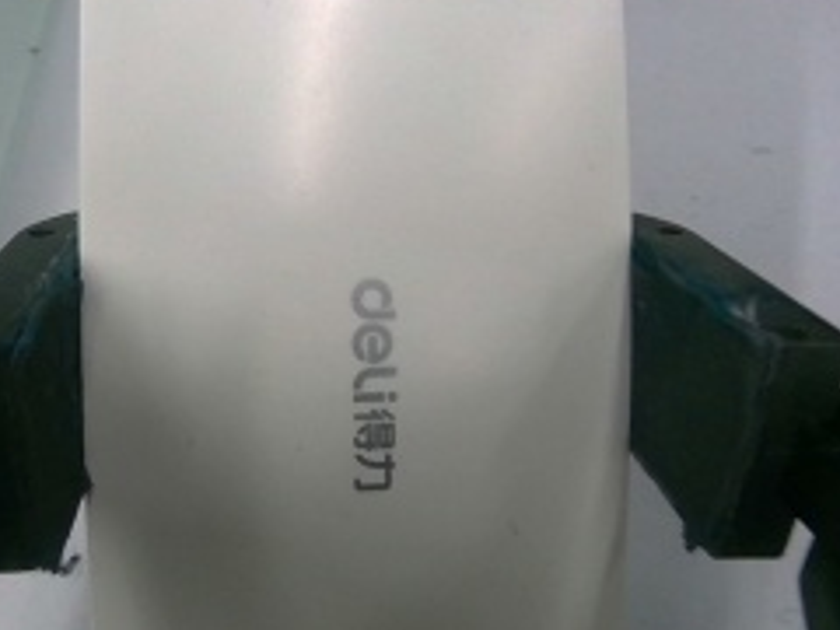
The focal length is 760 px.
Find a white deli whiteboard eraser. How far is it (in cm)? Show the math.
Pixel: (355, 215)
Endpoints: (85, 311), (624, 311)
Span in pixels = 624 - 85 = 539 px
True span ≈ 6.3 cm
Distance = focal length * true span / span in pixels = 760 * 6.3 / 539 = 8.9 cm
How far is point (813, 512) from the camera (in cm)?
6.8
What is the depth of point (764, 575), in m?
0.13
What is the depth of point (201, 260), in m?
0.09
